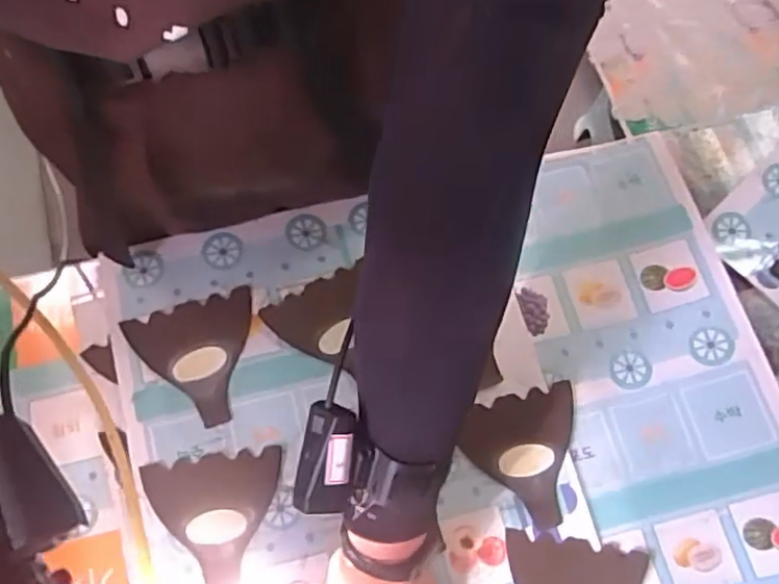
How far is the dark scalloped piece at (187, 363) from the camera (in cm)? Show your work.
Edges: (211, 295), (210, 428)
True size ≈ 12.2 cm
Apparent size = √((211 − 210)² + (428 − 295)²) = 133 px
Focal length ≈ 670 px
Distance = focal length × true size ÷ apparent size = 670 × 12.2 ÷ 133 = 61.5 cm
